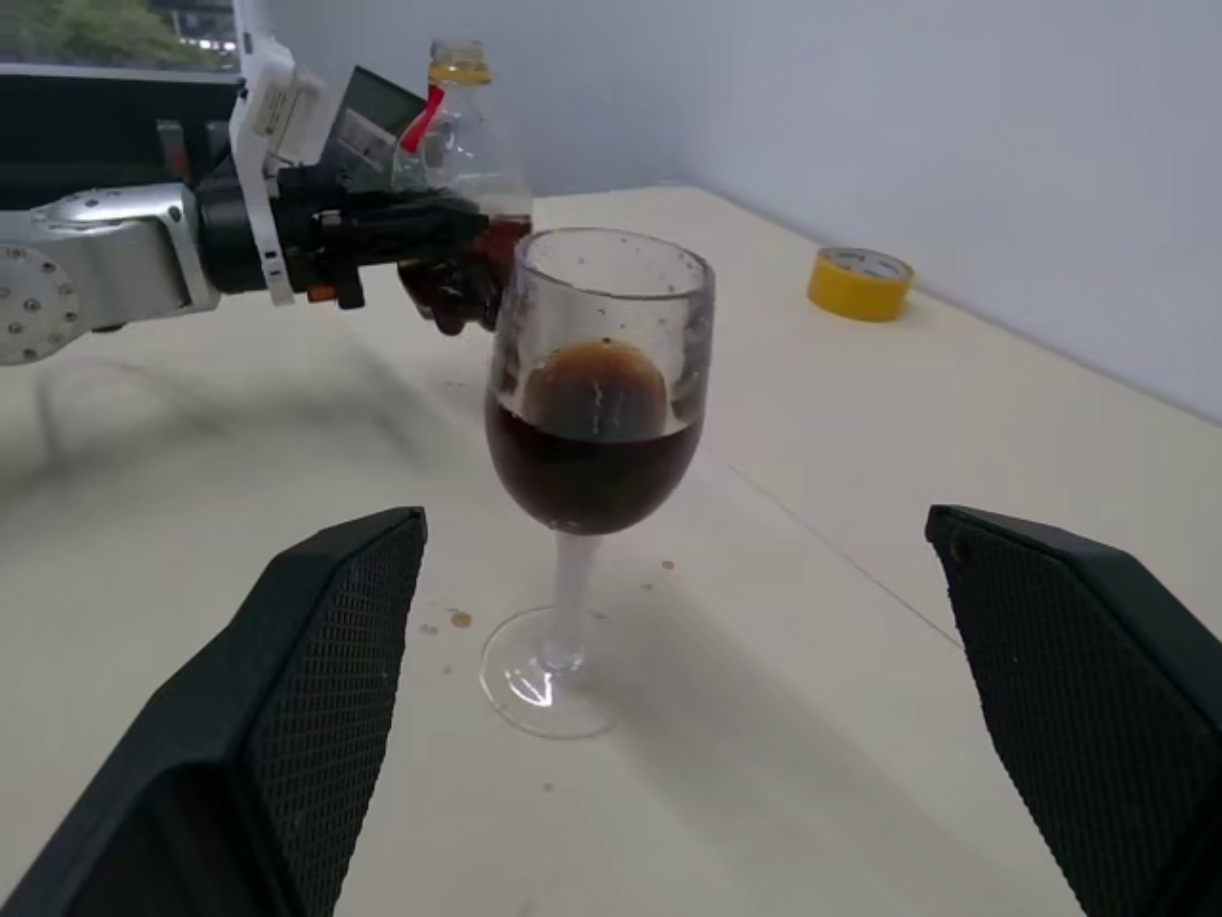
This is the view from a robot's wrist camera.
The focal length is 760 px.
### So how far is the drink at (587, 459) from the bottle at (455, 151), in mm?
223 mm

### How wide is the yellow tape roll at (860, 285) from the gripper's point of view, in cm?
8.2 cm

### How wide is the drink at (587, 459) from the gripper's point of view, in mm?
60 mm

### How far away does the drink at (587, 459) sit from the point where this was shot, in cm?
22.7 cm

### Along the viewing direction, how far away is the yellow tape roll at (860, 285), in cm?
64.9 cm

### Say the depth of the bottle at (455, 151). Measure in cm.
37.4 cm

